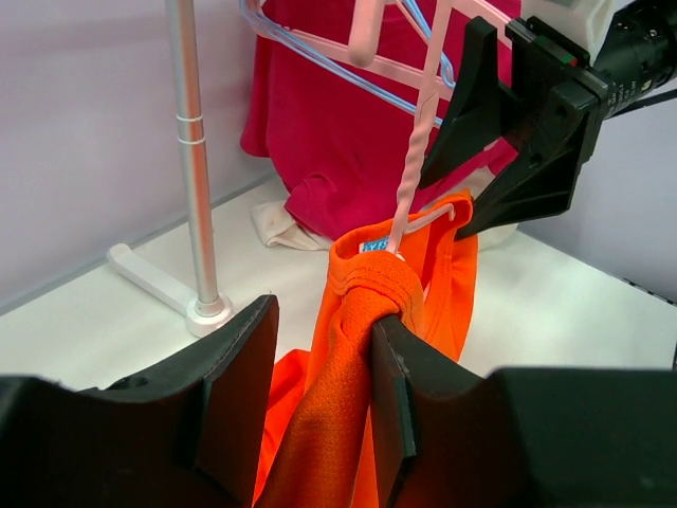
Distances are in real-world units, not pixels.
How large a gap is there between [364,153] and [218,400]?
0.562 m

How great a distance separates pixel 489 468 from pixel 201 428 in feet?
0.160

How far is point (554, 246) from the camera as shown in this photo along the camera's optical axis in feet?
2.588

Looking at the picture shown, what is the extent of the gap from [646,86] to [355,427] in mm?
272

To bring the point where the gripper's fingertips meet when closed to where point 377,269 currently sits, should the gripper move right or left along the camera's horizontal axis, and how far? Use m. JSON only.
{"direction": "right", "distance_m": 0.019}

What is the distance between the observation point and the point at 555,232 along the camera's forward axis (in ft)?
2.543

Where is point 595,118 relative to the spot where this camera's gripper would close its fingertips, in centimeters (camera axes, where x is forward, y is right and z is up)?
(6.9, 14.5, 9.3)

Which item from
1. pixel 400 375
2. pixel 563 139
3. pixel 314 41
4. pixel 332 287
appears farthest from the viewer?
pixel 314 41

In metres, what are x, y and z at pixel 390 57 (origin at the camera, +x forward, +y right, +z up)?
(0.550, 0.076, 0.272)

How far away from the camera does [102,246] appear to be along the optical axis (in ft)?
1.995

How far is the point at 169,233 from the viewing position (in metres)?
0.656

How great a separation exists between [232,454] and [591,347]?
2.035ft

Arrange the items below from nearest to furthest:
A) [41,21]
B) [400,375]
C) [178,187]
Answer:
[400,375] → [41,21] → [178,187]

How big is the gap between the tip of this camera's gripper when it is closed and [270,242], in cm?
50.5

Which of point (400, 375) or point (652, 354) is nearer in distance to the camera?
point (400, 375)

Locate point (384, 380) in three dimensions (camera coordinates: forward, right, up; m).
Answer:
(0.093, 0.011, -0.027)

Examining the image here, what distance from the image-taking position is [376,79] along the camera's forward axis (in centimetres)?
51.9

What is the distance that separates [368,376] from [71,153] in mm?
544

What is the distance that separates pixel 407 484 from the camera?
0.234 feet

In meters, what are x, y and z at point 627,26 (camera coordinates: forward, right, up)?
(0.241, 0.173, 0.138)

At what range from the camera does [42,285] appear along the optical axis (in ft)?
1.815

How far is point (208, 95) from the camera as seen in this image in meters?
0.631

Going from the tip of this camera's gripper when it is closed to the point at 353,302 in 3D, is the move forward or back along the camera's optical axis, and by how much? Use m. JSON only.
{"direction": "back", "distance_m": 0.021}

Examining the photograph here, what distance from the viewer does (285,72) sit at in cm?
58.9

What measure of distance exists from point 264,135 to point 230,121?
0.063 meters

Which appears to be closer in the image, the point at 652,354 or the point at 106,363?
the point at 106,363

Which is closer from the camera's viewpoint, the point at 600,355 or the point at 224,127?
the point at 600,355
